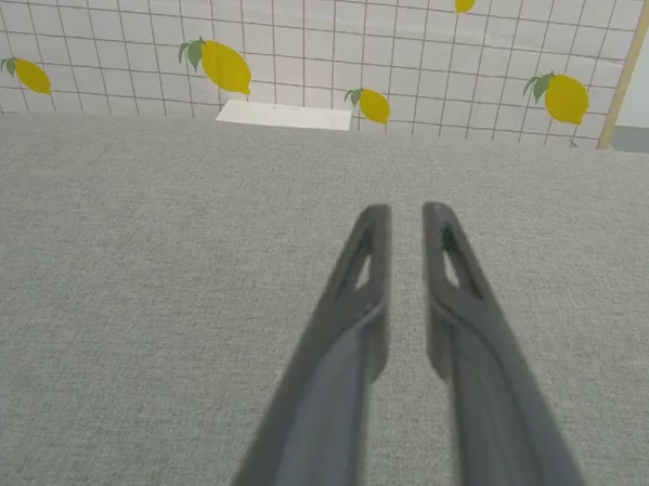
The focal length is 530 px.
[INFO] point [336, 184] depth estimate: 0.35 m.
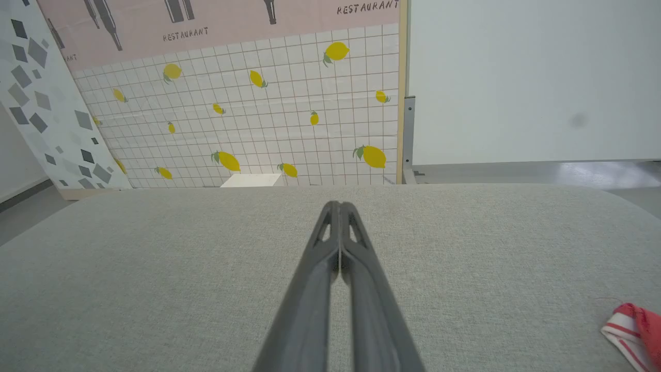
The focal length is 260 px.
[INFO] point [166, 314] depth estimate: 0.25 m.
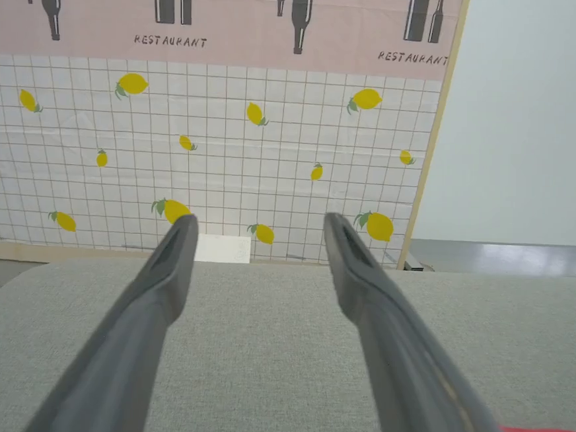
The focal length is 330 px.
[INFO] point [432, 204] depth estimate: 1.19 m.
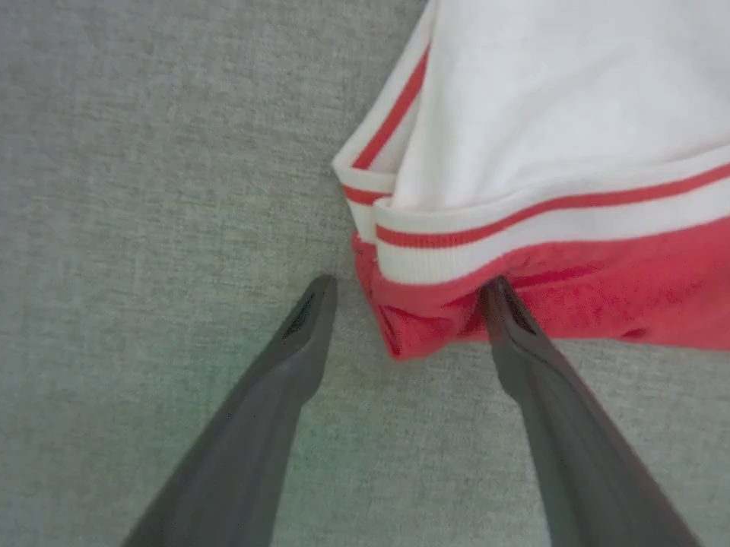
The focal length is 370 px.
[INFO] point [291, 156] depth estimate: 0.09 m.
